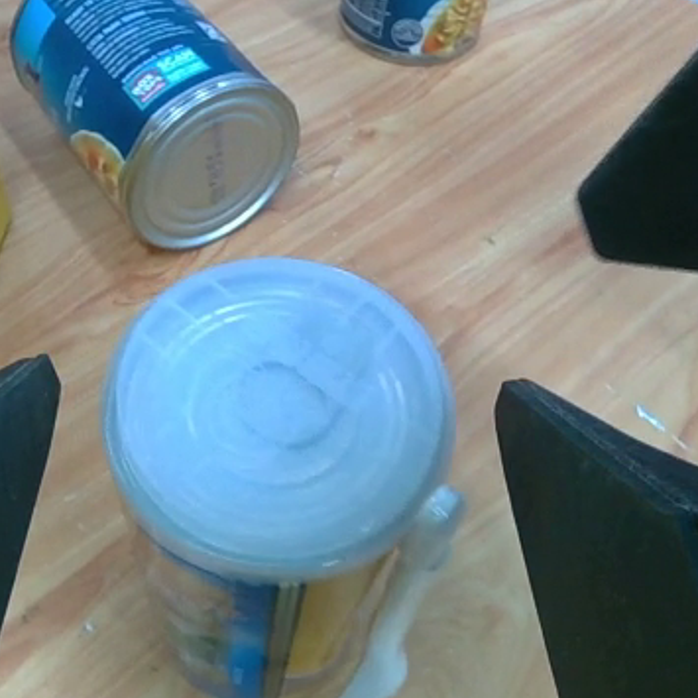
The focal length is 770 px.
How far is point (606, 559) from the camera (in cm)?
9.9
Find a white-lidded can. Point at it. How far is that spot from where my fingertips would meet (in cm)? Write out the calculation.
Where the fingertips would meet: pixel (275, 389), depth ≈ 14.9 cm
White-lidded can: pixel (278, 415), depth ≈ 13.9 cm
Forward = object depth - fingertip depth = 13.9 - 14.9 = -1.0 cm
Right of the fingertips ≈ 0.1 cm
Down from the fingertips ≈ 0.3 cm
Distance = √(forward² + right² + down²) = √((-1.0)² + 0.1² + 0.3²) = 1.0 cm
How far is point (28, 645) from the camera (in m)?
0.244
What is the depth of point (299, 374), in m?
0.144
